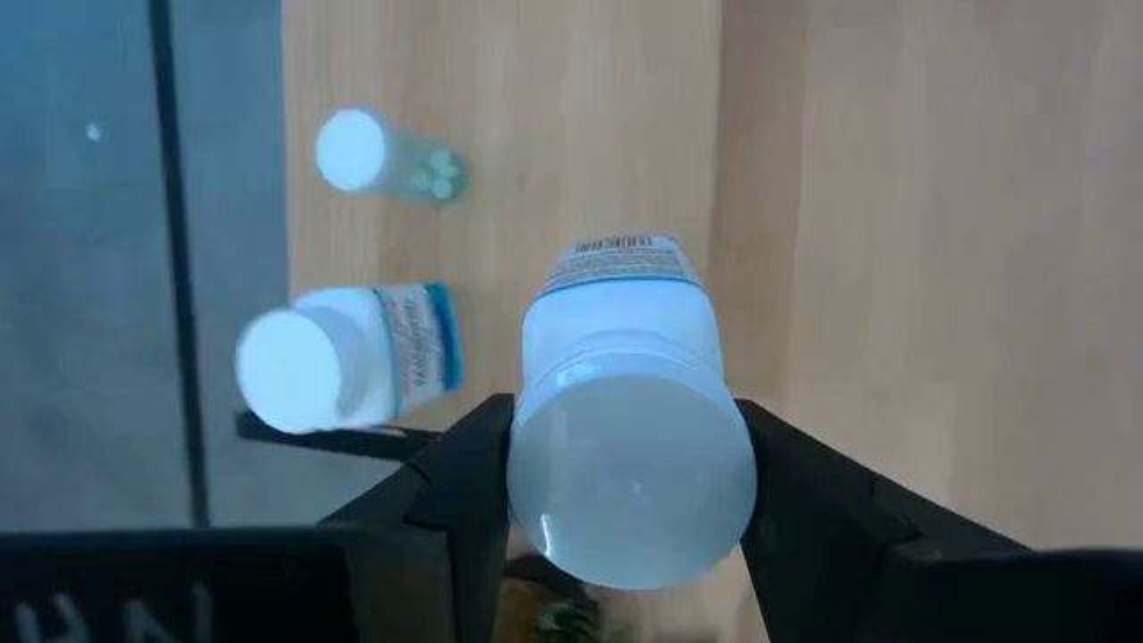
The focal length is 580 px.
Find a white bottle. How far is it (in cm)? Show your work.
Pixel: (624, 429)
Opposite edges: (517, 412), (738, 412)
Apparent size = 738 - 517 = 221 px
True size ~ 3.3 cm
Distance from the camera = focal length * true size / apparent size = 580 * 3.3 / 221 = 8.7 cm
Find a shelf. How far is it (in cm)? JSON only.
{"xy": [534, 213], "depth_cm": 23.7}
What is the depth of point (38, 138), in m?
1.737
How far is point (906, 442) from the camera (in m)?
0.345
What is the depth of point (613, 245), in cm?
13.3
